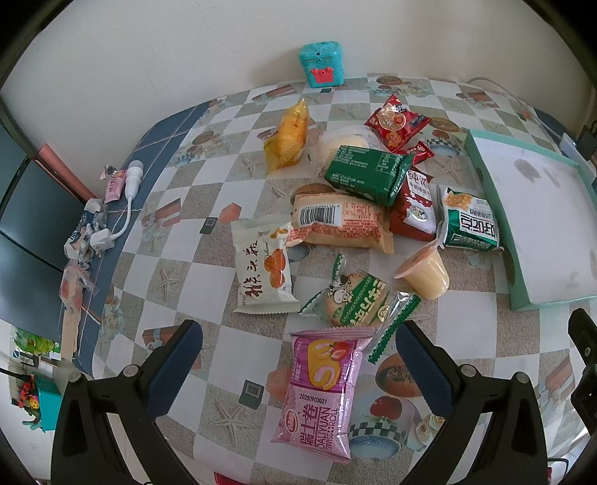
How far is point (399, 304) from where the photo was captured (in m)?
0.163

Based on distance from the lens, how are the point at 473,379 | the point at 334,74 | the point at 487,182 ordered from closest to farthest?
the point at 473,379 < the point at 487,182 < the point at 334,74

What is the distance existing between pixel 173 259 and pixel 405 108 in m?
0.359

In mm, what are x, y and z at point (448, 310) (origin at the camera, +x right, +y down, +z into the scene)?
(132, 47, 164)

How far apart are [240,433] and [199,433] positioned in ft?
0.167

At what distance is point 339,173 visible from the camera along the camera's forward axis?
20.2cm

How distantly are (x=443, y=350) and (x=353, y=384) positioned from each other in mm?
88

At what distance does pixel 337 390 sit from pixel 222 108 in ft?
1.851

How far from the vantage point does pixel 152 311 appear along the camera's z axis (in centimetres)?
24.2

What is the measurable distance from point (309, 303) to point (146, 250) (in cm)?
26.1

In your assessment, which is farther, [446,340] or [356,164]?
[356,164]

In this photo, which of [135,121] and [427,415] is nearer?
[427,415]

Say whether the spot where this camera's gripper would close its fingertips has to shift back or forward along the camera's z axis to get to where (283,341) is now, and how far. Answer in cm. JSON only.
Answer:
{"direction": "forward", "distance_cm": 6.1}

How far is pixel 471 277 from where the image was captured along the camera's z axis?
0.169 m

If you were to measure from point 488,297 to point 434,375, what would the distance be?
0.156 m

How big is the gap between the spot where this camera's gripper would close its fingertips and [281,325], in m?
0.074

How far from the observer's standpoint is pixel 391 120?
0.227 metres

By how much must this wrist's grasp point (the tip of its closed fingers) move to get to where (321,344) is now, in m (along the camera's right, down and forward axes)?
(0.018, 0.028, 0.025)

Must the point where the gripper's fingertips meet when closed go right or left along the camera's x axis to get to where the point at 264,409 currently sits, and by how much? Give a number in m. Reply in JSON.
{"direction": "left", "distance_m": 0.028}

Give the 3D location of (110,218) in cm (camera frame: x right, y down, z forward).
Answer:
(-41.6, -8.5, 37.8)

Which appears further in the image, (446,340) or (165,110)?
(165,110)

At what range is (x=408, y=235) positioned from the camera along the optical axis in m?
0.190

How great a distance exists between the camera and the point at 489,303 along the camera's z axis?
0.153 metres

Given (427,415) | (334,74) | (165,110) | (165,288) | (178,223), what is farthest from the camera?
(165,110)

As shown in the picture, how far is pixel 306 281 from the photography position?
21.1cm

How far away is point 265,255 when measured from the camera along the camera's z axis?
191 mm

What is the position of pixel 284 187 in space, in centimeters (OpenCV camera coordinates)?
(-1.6, -8.2, 26.8)
